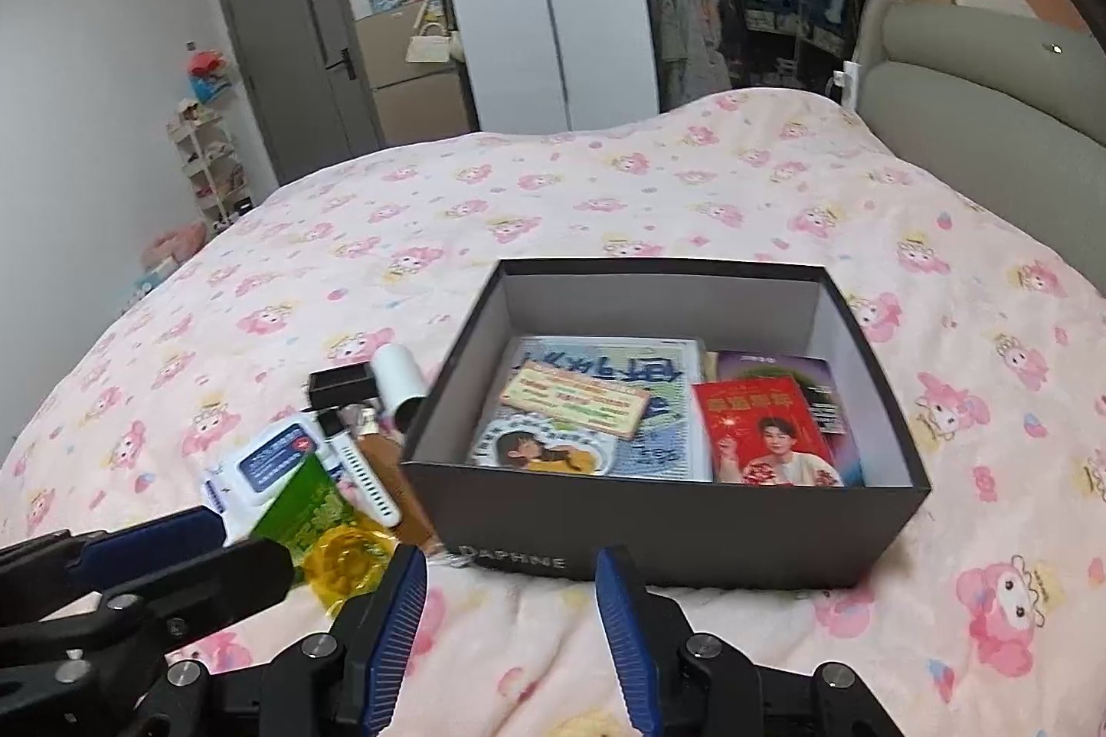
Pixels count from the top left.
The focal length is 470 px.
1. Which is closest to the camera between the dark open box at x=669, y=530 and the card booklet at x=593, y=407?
the dark open box
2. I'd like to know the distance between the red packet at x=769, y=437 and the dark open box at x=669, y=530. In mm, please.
approx. 121 millimeters
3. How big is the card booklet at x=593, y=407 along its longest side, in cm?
approx. 10.7 centimeters
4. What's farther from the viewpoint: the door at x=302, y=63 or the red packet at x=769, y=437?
the door
